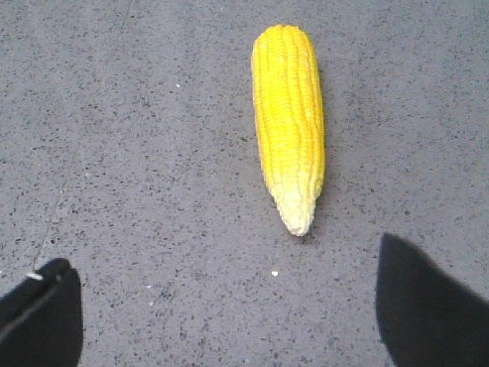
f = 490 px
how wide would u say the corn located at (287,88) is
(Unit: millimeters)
45 mm
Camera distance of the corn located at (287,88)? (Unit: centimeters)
34.2 cm
